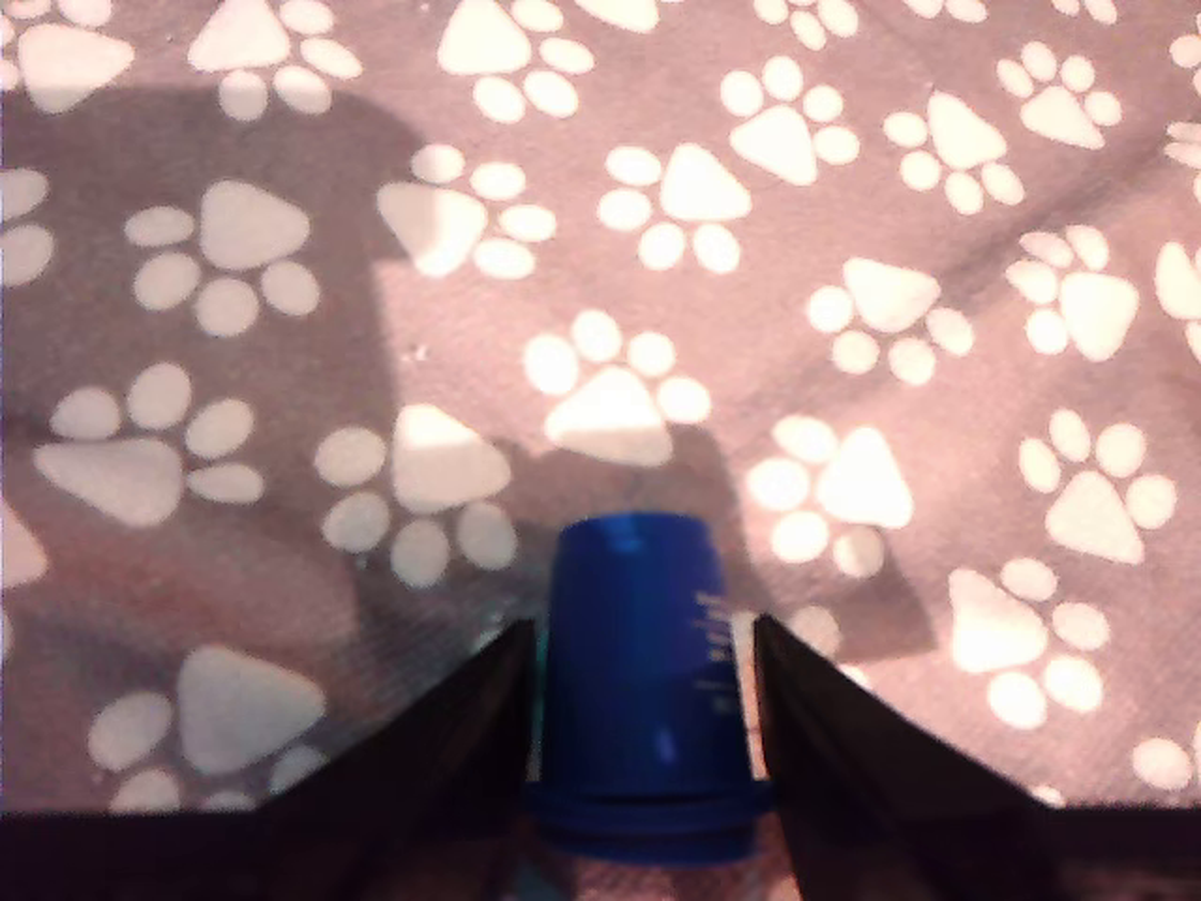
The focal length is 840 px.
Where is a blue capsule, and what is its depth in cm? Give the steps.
Position in the image: (640, 676)
Opposite edges: (644, 863), (666, 513)
Span in pixels = √((666 − 644)² + (863 − 513)²) = 351 px
Physical span ≈ 4.4 cm
Distance from the camera = focal length × physical span ÷ span in pixels = 840 × 4.4 ÷ 351 = 10.5 cm
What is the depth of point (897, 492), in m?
0.161
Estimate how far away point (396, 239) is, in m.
0.158
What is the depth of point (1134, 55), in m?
0.223
